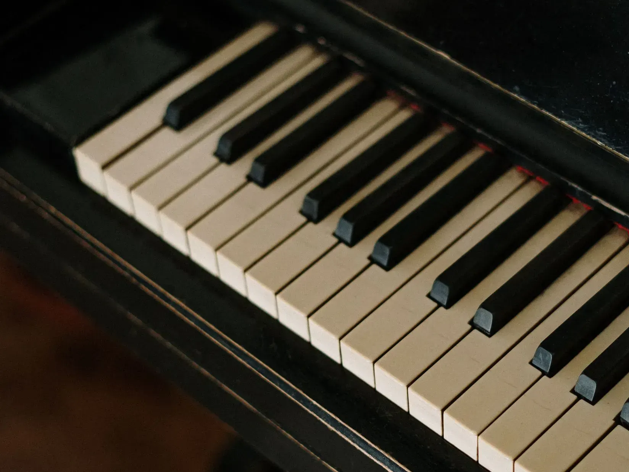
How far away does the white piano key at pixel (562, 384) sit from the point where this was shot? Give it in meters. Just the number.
0.851

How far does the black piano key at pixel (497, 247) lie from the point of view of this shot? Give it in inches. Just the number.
35.6

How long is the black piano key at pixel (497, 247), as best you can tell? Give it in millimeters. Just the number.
87

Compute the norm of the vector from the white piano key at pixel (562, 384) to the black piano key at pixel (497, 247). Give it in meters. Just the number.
0.090

